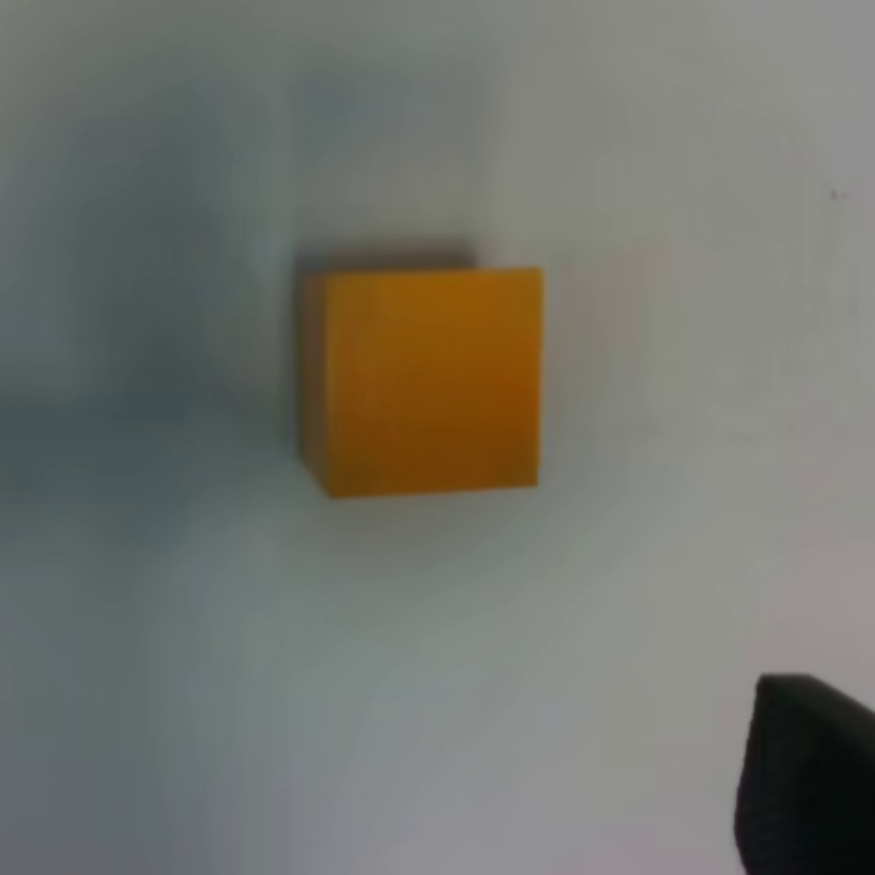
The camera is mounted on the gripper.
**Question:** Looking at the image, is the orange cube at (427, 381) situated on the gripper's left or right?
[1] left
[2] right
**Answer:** [2]

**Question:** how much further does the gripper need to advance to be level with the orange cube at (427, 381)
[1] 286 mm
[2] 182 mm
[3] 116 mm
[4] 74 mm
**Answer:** [3]

